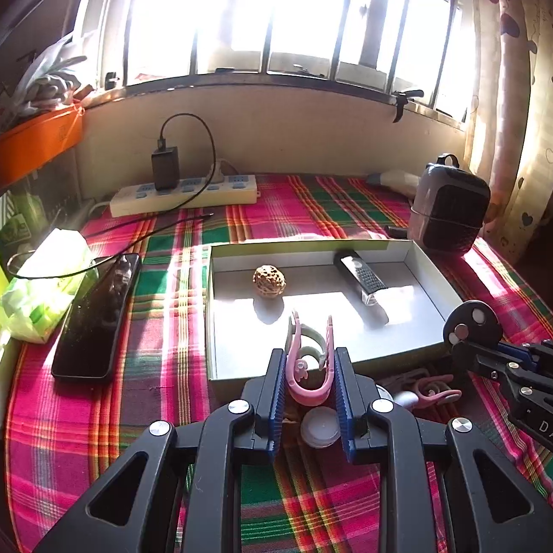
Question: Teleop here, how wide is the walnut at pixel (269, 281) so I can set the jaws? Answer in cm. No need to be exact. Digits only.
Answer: 3

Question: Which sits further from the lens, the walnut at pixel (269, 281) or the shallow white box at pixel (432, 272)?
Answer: shallow white box

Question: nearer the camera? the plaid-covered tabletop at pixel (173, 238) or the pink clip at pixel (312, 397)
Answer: pink clip

